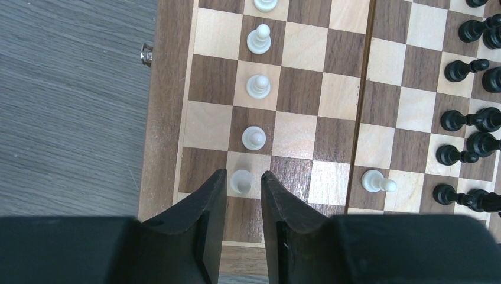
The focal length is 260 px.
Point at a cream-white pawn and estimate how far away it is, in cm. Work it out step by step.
Pixel: (374, 183)
Endpoints: (361, 181), (394, 181)
Apparent size = 394 - 361 = 33 px
True size ~ 2.1 cm
Distance from the camera = focal length * true size / apparent size = 260 * 2.1 / 33 = 16.5 cm
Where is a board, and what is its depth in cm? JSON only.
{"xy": [416, 44], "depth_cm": 18.5}
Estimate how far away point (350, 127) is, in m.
0.18
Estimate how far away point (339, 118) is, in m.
0.18
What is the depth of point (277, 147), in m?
0.18
